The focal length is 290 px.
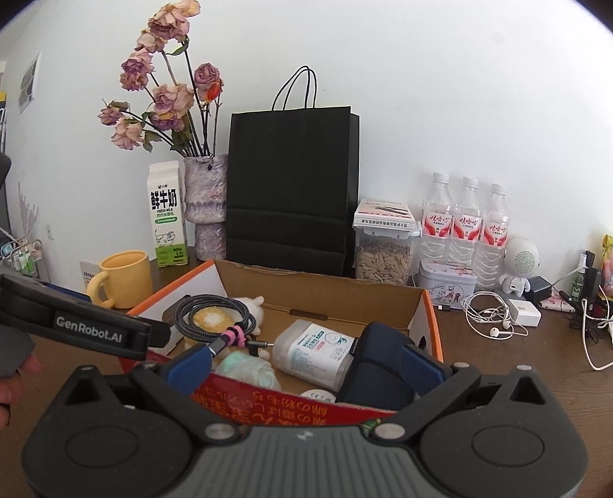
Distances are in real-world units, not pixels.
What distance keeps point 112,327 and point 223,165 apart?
51.1 centimetres

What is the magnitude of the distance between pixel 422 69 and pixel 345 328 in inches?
20.65

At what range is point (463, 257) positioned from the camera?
508mm

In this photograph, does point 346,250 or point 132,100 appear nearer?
point 346,250

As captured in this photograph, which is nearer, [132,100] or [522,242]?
[522,242]

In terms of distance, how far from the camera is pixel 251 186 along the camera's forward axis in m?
0.554

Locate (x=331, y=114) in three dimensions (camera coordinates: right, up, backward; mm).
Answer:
(42, 231, -459)

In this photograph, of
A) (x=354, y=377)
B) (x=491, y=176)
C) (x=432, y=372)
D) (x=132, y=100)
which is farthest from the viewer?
(x=132, y=100)

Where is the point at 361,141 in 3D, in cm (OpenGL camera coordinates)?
(11.1, 22.2, -56.1)

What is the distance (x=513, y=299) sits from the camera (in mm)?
429

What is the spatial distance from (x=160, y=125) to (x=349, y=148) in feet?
1.183

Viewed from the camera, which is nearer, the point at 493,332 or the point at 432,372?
the point at 432,372

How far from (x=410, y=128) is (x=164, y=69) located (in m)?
0.669

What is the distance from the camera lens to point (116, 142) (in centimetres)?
47.9

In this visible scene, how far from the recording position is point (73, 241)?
104.0 cm

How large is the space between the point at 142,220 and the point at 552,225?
3.689ft

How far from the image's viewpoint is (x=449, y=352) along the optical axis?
34.0 centimetres

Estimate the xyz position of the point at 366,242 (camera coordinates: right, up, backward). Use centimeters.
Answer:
(10.3, 1.3, -49.5)

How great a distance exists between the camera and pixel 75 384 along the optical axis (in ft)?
0.191

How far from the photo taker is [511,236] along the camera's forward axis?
0.498 meters

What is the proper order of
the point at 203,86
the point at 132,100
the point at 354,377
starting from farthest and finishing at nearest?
the point at 132,100, the point at 203,86, the point at 354,377

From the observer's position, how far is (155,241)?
582mm

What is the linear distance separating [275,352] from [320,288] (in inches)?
5.59
